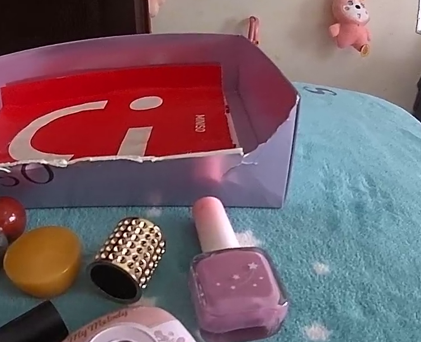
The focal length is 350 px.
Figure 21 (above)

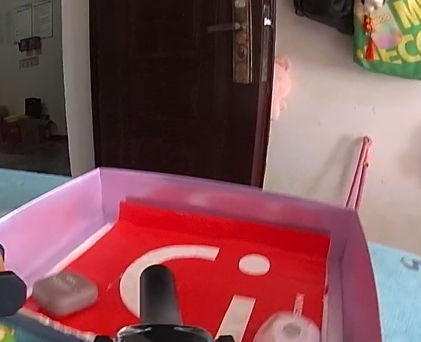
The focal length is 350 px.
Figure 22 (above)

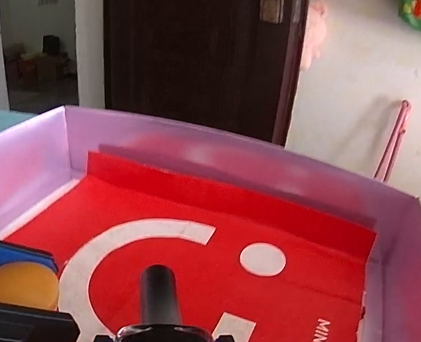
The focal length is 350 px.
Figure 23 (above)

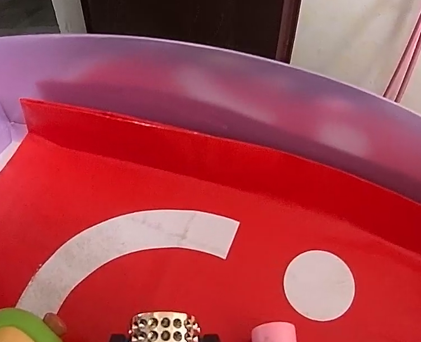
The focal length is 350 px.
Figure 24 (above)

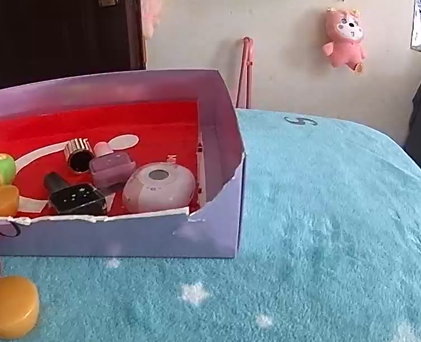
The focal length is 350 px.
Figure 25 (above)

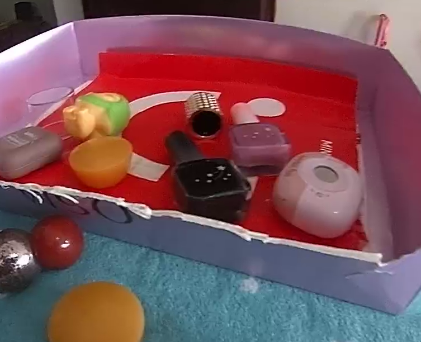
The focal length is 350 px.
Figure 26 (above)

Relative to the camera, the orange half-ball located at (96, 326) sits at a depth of 4 inches.
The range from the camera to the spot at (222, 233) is 5 inches.
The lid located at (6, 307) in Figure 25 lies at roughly 5 inches from the camera.
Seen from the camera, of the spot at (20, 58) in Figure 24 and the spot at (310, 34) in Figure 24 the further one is the spot at (310, 34) in Figure 24.
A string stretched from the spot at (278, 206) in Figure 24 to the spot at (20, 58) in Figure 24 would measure 6 inches.
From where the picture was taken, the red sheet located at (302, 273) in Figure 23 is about 9 inches away.
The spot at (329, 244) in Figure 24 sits 6 inches from the camera.
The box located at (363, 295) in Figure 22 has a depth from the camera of 9 inches.
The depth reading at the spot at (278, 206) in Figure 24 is 6 inches.
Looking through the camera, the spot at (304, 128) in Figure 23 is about 47 inches away.
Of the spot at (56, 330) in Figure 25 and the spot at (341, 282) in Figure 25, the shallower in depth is the spot at (56, 330) in Figure 25.
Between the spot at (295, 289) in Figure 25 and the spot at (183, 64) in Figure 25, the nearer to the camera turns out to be the spot at (295, 289) in Figure 25.
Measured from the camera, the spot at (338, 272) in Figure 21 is 6 inches away.
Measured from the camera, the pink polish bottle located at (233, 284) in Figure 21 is 5 inches away.
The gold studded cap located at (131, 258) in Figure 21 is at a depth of 5 inches.
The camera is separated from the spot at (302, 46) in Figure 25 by 48 inches.
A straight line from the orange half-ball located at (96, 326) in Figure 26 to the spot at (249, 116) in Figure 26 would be 7 inches long.
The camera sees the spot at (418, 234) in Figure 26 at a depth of 5 inches.
